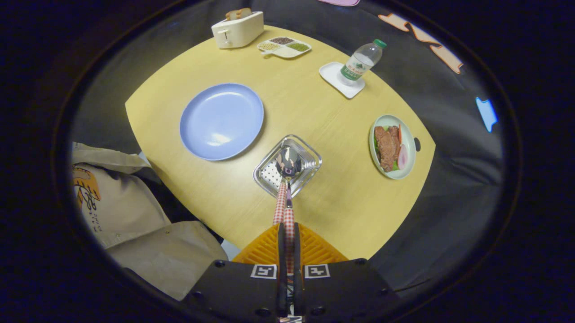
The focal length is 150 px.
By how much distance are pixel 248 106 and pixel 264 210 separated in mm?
290

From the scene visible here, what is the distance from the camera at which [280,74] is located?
1.116ft

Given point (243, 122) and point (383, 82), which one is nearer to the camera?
point (243, 122)

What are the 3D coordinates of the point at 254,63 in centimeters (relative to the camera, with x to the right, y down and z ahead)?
(-11.0, -36.7, 33.1)

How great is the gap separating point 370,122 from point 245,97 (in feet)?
1.158

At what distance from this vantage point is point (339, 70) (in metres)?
0.358

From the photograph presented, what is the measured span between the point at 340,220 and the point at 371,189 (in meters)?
0.132

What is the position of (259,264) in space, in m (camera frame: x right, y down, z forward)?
(-0.020, 0.073, 0.075)

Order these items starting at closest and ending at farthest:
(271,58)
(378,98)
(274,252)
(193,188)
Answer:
(274,252), (193,188), (271,58), (378,98)

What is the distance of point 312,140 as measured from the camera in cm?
34.9

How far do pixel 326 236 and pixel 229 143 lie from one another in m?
0.366

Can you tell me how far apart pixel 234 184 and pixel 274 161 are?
11.1 centimetres

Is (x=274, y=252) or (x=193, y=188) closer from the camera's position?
(x=274, y=252)

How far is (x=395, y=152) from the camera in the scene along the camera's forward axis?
1.088 feet

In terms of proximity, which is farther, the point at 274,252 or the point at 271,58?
the point at 271,58

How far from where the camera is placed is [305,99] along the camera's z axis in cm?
34.8

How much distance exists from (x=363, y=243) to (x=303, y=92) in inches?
21.35

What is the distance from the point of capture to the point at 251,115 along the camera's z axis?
31.9cm

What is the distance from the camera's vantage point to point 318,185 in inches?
13.70

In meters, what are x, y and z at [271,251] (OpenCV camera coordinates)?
(-0.014, 0.071, 0.092)

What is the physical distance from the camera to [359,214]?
14.19 inches

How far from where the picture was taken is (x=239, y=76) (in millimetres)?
327

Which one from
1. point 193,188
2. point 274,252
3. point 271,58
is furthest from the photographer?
point 271,58
